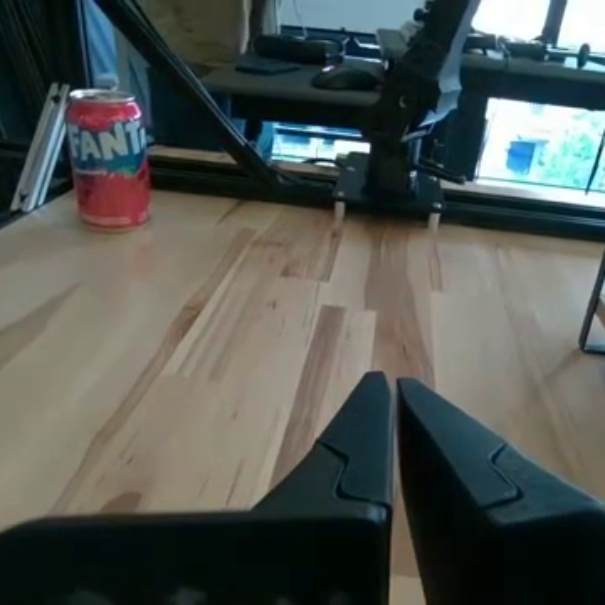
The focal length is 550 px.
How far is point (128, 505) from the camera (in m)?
0.257
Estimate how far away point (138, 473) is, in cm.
27.5
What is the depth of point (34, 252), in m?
0.472
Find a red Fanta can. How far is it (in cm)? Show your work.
Pixel: (111, 158)
Edge pixels: (103, 89), (113, 228)
Size in the image = √((113 - 103)² + (228 - 89)²) = 139 px
Physical size ≈ 12.3 cm
Depth = focal length · physical size / size in the image = 550 · 12.3 / 139 = 48.7 cm
